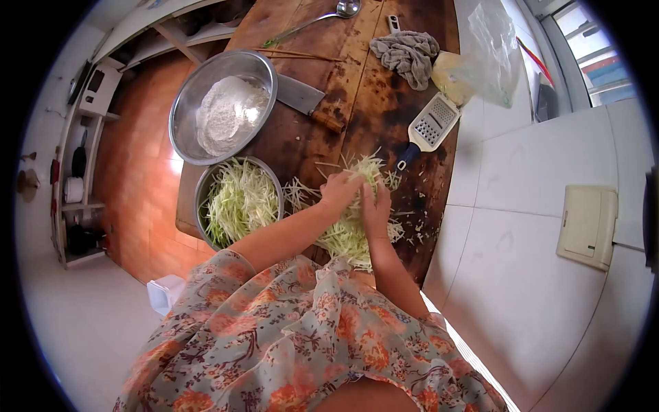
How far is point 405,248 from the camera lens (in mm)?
523

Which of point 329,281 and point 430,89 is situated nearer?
point 329,281

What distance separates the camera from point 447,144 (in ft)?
1.61

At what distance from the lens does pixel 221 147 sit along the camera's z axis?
45.1cm

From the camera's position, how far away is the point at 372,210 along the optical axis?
40.2cm

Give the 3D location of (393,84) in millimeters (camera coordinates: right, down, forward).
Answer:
(146, -363, 469)

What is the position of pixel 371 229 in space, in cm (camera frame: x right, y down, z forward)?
(6.1, 1.9, 40.1)

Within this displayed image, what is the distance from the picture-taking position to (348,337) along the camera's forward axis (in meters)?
0.17

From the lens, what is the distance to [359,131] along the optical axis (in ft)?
1.60

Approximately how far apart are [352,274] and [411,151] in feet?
1.14

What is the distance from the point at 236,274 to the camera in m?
0.25

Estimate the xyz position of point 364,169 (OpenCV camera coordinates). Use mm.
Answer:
(52, -106, 433)

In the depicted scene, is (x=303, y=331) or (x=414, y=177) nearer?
(x=303, y=331)

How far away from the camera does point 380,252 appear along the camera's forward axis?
38.5 cm

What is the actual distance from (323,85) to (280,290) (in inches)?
19.48

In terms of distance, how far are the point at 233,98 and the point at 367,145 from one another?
0.37 meters

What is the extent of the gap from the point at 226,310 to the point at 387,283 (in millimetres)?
284

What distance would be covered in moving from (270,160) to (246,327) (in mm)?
419

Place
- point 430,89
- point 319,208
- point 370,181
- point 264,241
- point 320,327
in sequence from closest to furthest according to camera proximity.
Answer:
point 320,327, point 264,241, point 319,208, point 370,181, point 430,89

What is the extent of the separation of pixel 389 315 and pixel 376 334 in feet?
0.15

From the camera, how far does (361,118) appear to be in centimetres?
48.3

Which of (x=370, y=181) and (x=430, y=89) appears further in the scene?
(x=430, y=89)

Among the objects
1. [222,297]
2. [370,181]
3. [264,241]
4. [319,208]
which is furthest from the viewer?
[370,181]
